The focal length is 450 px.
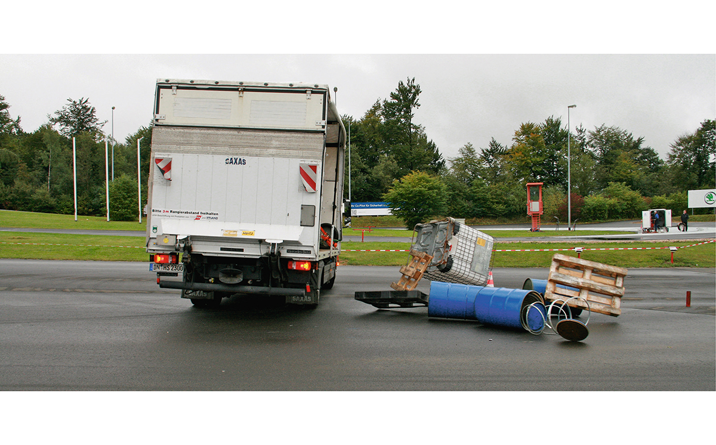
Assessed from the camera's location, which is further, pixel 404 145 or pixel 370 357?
pixel 404 145

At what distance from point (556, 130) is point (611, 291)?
71.5 meters

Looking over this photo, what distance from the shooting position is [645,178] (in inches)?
2876

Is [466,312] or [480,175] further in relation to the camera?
[480,175]

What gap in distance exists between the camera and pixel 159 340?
21.7 feet

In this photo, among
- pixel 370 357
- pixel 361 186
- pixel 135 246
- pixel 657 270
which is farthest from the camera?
pixel 361 186

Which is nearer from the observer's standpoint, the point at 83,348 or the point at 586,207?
the point at 83,348

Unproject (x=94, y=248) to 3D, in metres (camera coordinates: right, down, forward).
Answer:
(-11.99, 1.18, 20.55)

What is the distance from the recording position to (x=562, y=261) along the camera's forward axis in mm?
8234

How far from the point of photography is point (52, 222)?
4047cm

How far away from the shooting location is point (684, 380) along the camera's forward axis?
536cm

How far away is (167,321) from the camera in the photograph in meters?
7.85

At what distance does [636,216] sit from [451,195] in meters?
23.8

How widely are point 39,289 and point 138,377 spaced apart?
7.71 m

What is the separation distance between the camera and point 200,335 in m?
6.97

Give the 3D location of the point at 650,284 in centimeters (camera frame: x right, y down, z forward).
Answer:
(867, 185, 1338)

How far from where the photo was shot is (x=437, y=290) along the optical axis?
8.38 meters

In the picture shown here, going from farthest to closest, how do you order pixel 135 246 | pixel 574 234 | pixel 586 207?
pixel 586 207 > pixel 574 234 > pixel 135 246

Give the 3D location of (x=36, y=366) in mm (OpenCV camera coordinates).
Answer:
(-3876, 1735, 5434)

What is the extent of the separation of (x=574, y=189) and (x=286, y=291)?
67165 mm

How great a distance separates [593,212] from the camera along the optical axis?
54344mm

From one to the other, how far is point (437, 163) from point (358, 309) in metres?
65.5

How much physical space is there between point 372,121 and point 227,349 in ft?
239
